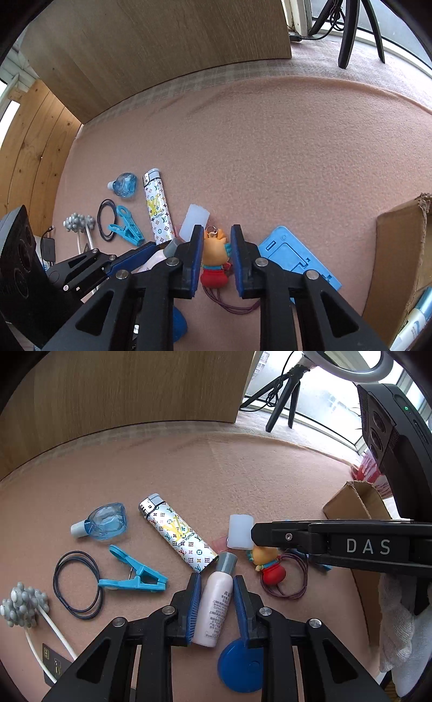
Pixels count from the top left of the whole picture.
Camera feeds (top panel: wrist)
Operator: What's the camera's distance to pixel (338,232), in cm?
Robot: 9.9 centimetres
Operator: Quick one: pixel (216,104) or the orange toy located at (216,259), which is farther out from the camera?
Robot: Pixel (216,104)
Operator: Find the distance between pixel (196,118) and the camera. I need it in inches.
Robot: 7.0 inches
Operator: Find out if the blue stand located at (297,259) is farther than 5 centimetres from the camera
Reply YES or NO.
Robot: YES
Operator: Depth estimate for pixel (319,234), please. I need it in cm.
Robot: 10.5 centimetres
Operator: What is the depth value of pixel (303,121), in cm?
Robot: 13.4 centimetres
